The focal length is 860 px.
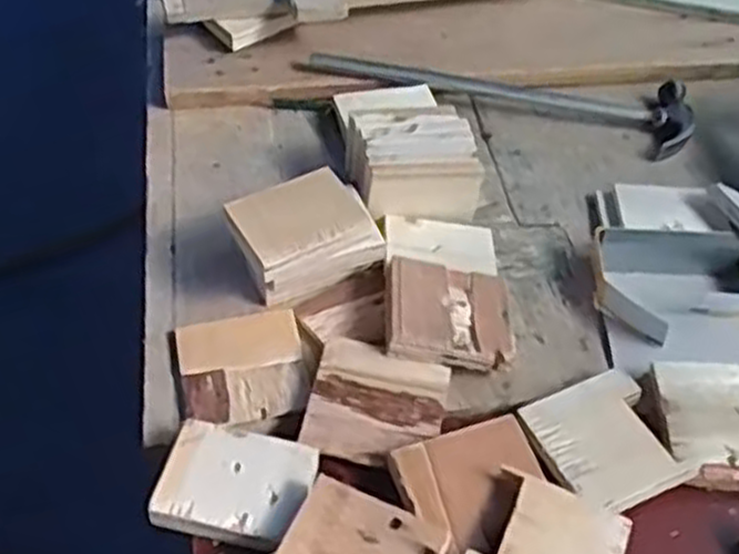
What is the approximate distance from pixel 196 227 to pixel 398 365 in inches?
8.32

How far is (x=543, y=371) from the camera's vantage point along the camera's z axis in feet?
2.057

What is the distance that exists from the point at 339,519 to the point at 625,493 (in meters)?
0.183

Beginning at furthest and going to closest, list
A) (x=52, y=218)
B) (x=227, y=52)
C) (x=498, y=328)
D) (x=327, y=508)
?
(x=52, y=218) → (x=227, y=52) → (x=498, y=328) → (x=327, y=508)

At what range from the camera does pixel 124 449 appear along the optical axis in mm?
1326

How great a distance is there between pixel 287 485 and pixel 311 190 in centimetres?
22.7

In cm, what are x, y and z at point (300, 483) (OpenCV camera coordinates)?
(-4.3, 12.9, 53.8)

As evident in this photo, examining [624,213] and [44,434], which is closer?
[624,213]

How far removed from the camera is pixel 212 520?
519mm

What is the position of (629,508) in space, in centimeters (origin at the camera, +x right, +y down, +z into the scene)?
(16.5, 14.7, 54.6)

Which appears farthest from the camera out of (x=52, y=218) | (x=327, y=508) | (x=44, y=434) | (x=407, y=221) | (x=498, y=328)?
(x=52, y=218)

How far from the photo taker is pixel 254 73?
80.3 centimetres

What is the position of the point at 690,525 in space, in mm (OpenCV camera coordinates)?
(208, 161, 558)

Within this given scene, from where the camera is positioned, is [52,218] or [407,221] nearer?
[407,221]

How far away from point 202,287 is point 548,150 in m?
0.345

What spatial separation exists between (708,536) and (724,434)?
6.8 centimetres

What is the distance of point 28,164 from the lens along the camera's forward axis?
1703mm

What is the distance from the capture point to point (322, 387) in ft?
1.909

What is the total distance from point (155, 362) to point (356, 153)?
0.236 m

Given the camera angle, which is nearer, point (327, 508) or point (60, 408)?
point (327, 508)

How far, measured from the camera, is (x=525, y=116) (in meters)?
0.818

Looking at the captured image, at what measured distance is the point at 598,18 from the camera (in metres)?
0.895

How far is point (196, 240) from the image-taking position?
2.241 feet
